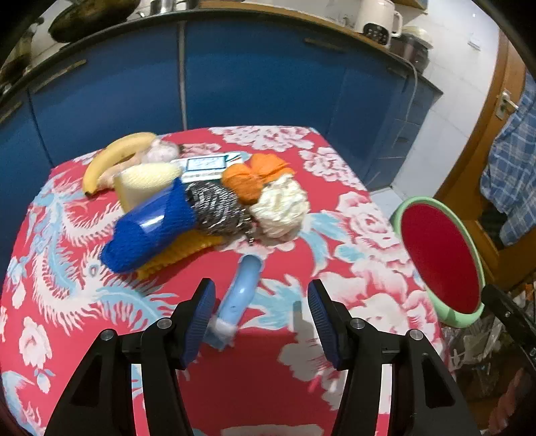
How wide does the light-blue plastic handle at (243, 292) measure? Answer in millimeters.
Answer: 19 mm
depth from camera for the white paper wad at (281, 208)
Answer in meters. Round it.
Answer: 0.16 m
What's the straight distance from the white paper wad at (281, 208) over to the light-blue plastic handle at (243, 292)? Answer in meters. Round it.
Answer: 0.07 m
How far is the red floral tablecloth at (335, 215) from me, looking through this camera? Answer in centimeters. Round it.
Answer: 23 cm
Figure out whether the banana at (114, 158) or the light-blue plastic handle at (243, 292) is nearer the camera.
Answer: the light-blue plastic handle
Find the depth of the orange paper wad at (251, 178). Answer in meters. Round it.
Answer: 0.19 m
